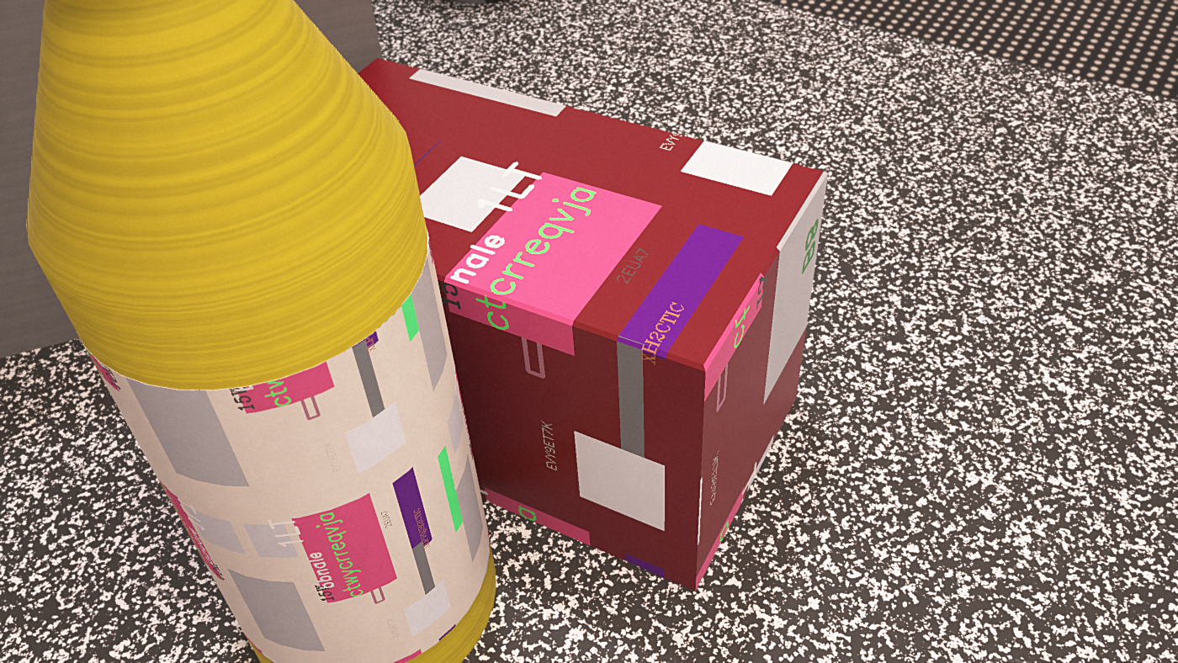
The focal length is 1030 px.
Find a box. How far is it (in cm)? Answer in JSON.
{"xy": [611, 310], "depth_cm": 20.4}
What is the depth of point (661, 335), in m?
0.20
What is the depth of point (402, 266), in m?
0.16
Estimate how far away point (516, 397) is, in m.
0.23
